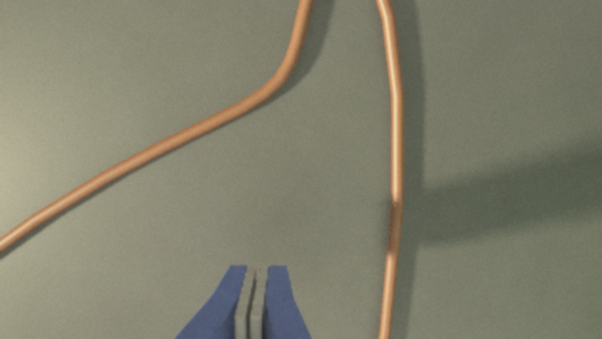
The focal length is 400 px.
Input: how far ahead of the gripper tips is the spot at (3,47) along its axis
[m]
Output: 0.019 m from the fingertips.
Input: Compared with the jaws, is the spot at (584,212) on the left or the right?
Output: Right, that's it.
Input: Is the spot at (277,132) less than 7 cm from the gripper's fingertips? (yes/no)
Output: yes
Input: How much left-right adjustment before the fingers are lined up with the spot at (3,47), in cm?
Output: It's 7.3 cm to the left.
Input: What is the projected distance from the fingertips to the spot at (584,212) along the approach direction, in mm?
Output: About 27 mm.
